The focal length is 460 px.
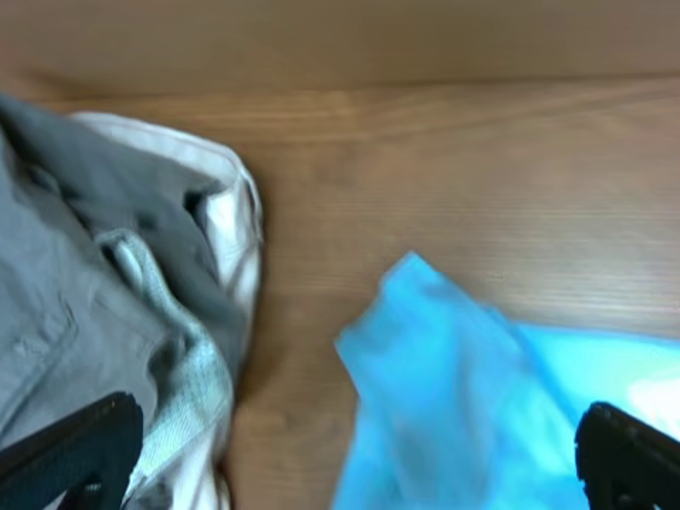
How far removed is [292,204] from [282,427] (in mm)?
167

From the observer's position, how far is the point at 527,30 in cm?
26.4

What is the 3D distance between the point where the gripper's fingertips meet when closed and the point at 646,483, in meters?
0.052

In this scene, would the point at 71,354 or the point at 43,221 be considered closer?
the point at 43,221

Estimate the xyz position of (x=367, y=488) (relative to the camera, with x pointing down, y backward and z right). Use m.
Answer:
(0.158, -0.310, 0.019)

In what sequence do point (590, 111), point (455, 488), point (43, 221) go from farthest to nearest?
1. point (590, 111)
2. point (455, 488)
3. point (43, 221)

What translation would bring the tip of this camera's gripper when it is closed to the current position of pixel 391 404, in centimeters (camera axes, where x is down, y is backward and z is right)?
(6.7, -21.4, 3.1)

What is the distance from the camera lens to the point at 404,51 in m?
0.303

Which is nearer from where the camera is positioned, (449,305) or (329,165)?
(449,305)

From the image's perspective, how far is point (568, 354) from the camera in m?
0.289

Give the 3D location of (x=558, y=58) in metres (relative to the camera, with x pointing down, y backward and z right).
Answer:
(-0.128, -0.291, 0.143)

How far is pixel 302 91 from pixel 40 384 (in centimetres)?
28.2

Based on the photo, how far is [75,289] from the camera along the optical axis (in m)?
0.256

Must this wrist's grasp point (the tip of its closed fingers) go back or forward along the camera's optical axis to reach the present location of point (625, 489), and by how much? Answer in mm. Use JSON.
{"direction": "back", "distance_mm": 17}

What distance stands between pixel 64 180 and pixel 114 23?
0.120 meters

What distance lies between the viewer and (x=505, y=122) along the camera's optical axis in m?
0.327

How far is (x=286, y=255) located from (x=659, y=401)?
26.8cm

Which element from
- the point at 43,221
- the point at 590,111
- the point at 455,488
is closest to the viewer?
the point at 43,221

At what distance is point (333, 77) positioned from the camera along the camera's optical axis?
0.347 m

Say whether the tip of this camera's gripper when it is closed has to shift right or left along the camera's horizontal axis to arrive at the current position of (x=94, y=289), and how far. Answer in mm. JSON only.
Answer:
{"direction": "left", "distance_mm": 131}

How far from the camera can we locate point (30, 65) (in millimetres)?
378

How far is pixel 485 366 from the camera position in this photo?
0.291 metres

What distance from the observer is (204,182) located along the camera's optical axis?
302mm

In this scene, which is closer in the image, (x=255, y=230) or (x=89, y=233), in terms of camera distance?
(x=89, y=233)

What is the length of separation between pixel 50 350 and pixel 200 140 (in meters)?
0.181

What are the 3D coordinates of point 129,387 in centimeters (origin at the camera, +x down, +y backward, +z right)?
(7.6, -26.8, -12.0)

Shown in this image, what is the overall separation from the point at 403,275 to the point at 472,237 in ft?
0.183
